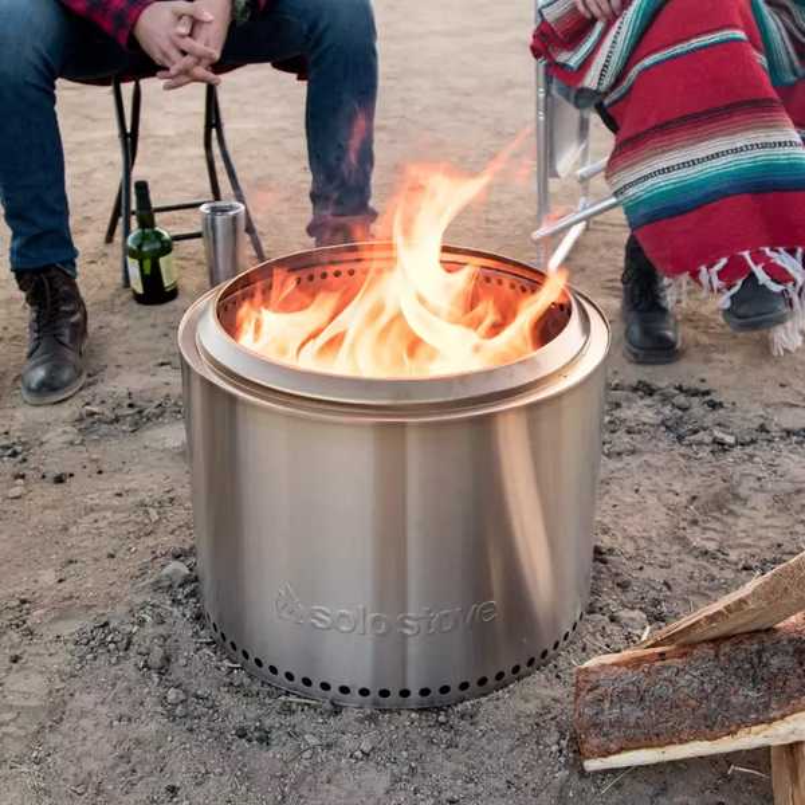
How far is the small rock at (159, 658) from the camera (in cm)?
182.2
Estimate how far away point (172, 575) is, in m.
2.039
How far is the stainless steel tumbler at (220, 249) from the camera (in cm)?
316.2
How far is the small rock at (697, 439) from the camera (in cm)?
255.1
